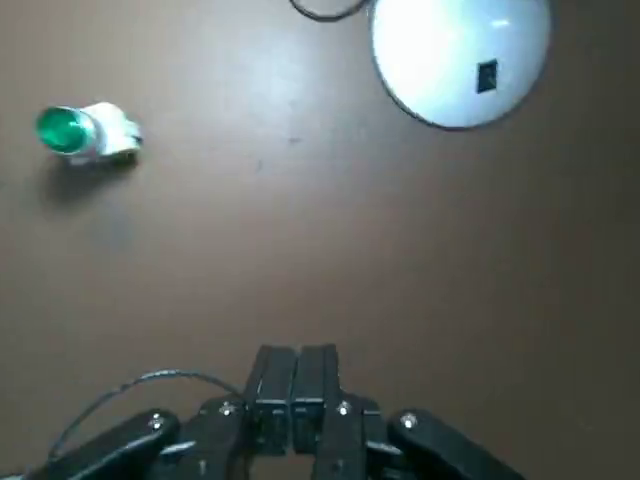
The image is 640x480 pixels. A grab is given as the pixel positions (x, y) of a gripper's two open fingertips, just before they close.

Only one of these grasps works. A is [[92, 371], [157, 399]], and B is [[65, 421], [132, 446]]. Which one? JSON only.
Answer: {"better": "A", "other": "off_balance"}

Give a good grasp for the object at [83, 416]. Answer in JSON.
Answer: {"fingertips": [[129, 365], [143, 394]]}

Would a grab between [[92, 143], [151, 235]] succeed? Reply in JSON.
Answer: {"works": false, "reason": "finger_hits_object"}

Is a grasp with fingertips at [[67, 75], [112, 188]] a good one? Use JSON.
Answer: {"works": true}

